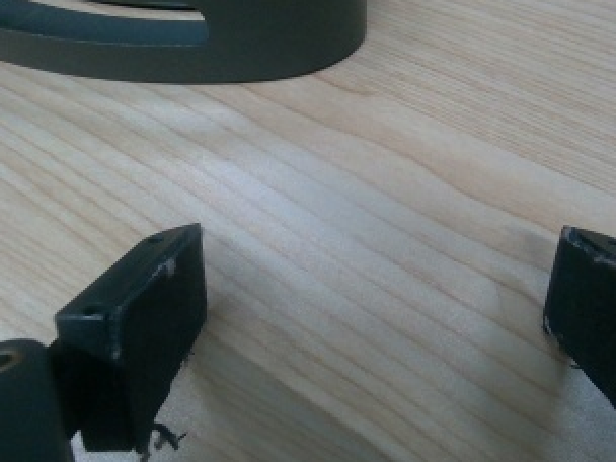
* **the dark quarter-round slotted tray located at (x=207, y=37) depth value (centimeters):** 16.2
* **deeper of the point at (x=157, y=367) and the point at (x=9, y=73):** point at (x=9, y=73)
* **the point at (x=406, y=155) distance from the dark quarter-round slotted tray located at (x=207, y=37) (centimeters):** 8.4
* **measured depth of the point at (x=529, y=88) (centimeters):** 17.2
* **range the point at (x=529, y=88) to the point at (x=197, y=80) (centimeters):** 13.4
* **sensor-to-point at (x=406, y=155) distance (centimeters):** 16.0
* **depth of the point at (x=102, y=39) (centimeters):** 16.8
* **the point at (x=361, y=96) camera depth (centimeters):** 17.5
